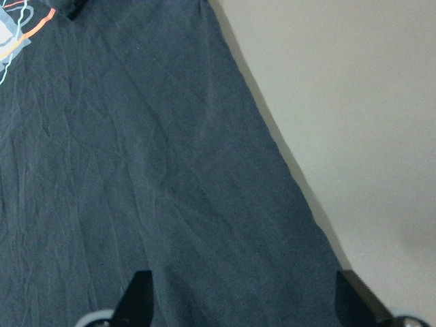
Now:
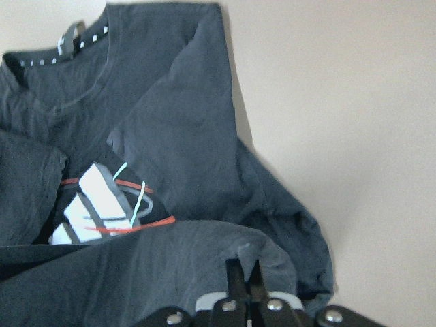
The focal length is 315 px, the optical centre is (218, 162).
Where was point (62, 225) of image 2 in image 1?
out of view
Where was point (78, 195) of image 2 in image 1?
out of view
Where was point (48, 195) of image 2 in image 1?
out of view
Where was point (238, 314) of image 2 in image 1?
on the gripper
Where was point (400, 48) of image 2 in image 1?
out of view
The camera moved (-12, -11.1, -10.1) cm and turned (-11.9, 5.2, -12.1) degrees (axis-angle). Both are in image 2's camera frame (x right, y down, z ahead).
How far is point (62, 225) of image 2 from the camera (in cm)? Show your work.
Match in image 1: out of view, so can't triangulate
Depth by eye ~ 40.7 cm
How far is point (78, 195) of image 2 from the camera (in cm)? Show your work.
Match in image 1: out of view, so can't triangulate
Depth by eye ~ 41.4 cm
